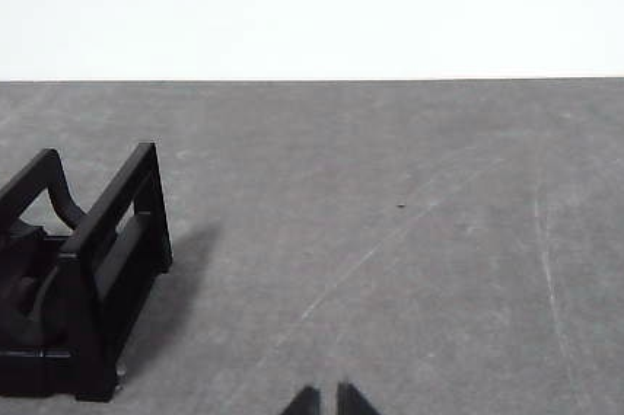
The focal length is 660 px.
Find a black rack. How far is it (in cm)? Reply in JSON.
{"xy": [0, 306], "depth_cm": 29.1}
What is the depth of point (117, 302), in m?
0.308
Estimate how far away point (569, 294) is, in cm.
36.6
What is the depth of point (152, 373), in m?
0.313
